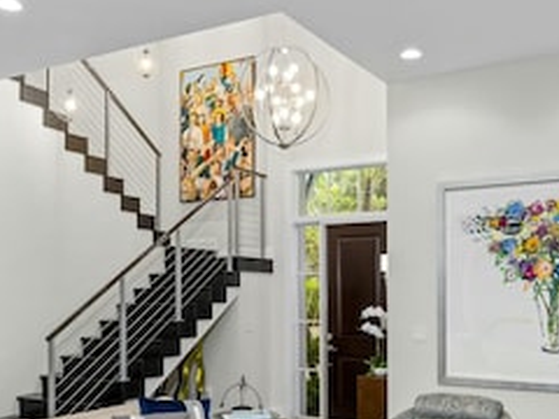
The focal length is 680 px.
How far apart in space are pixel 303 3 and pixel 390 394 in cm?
303

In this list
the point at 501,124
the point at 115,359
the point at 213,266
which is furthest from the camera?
the point at 213,266

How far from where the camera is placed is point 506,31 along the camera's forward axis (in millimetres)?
4603

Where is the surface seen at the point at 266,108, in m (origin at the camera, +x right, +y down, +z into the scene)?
(-0.06, -0.53, 3.83)

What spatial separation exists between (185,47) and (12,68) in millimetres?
3138

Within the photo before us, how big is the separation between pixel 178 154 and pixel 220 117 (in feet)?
2.20

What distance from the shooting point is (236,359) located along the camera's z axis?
7350mm

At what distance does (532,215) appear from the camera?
4.91m

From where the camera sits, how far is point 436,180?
211 inches

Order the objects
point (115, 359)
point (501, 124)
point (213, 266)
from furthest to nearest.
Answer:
1. point (213, 266)
2. point (115, 359)
3. point (501, 124)

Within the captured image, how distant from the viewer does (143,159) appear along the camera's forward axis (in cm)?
782

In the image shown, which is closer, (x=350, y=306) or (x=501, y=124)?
(x=501, y=124)

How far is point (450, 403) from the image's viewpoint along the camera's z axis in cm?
392

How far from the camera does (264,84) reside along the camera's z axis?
3757 mm

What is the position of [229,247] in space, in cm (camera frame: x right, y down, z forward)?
(-52, 44, 735)

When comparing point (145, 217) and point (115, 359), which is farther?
point (145, 217)

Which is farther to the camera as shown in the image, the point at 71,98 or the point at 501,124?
the point at 71,98

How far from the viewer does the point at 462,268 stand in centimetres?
515

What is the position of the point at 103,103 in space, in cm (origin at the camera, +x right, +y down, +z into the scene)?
(-176, -102, 724)

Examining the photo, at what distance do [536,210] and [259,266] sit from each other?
10.9ft

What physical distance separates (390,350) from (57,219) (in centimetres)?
317

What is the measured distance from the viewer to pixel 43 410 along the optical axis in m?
5.39

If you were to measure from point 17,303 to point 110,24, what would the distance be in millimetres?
2541
